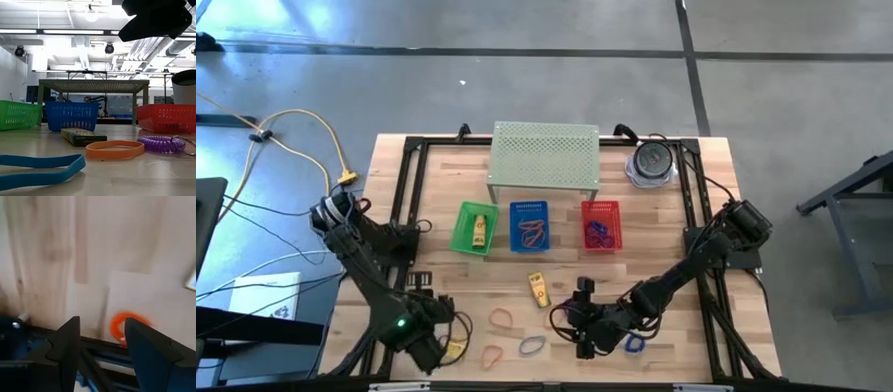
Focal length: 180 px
Operator: Left of the end effector or right of it, where's the black rail at (105, 348)?
Robot: right
Operator: How much farther forward along the tool axis is the black rail at (105, 348) than the fingertips in centimetres? Just the number.
Robot: 10.9
Operator: in gripper frame, up/down to the black rail at (105, 348) in centimetres? Just the number. Count down as positive.
Robot: 9.7
